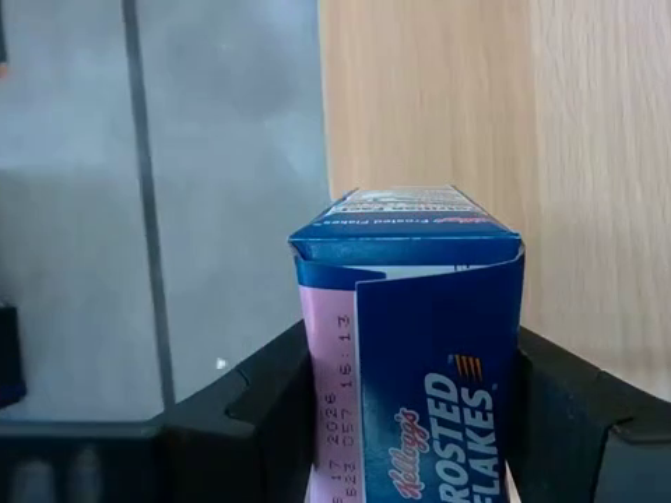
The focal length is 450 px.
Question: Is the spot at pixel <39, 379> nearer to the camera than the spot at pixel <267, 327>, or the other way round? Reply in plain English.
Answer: Looks like the spot at pixel <267, 327>.

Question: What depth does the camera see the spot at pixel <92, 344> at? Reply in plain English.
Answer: It's 6.6 feet away.

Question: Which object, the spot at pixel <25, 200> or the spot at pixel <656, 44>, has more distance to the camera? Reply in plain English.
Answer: Farther: the spot at pixel <25, 200>

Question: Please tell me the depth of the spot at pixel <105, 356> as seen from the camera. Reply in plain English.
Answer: It's about 6.5 feet away.

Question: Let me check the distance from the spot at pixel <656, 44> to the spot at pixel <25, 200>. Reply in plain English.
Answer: Straight line: 8.2 feet.

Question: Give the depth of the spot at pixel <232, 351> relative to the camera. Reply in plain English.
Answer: Estimated at 5.4 feet.

